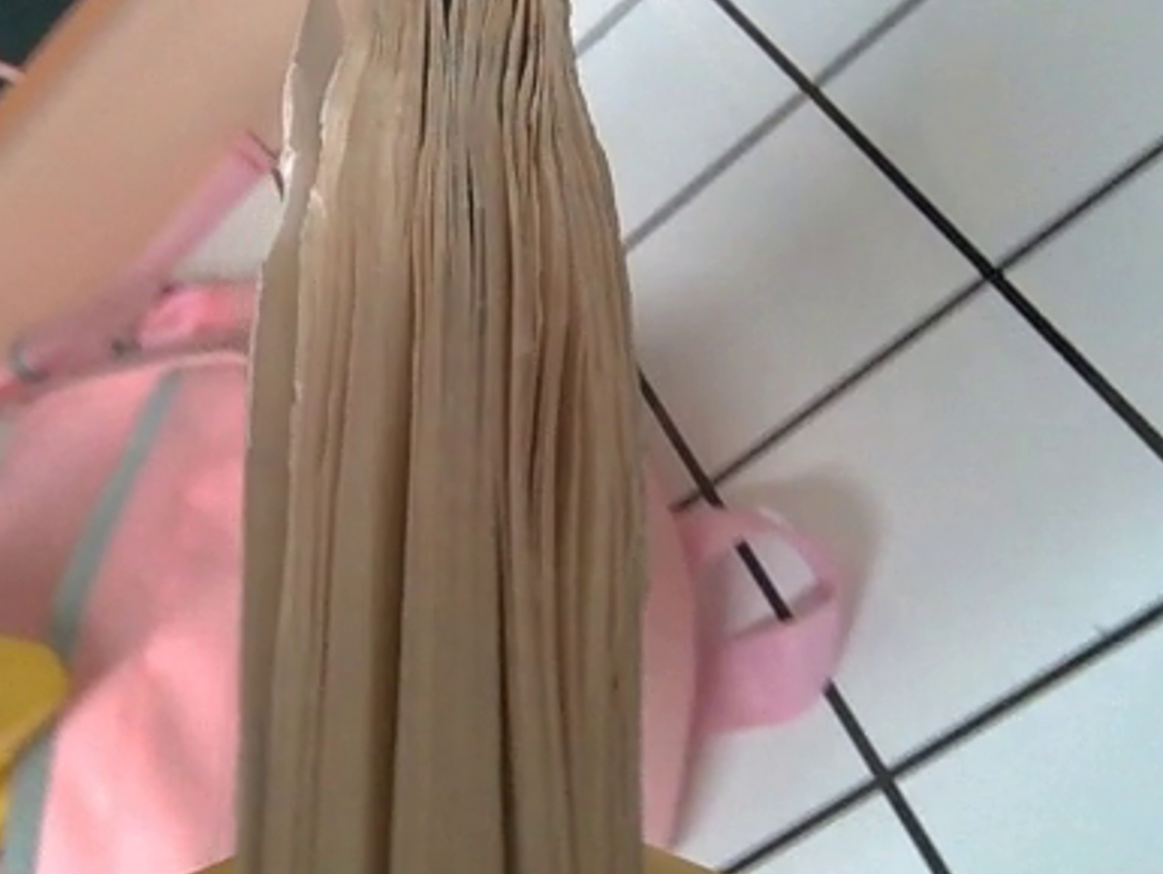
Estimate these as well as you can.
Operator: In the real world, how long is the strap at 763,673? (in millimetres)
Robot: 61 mm
Operator: Could you estimate how far the strap at 763,673 is from the camera? (in millimetres)
Robot: 329 mm
Operator: Please work out how wide the strap at 763,673 is. (in millimetres)
Robot: 41 mm
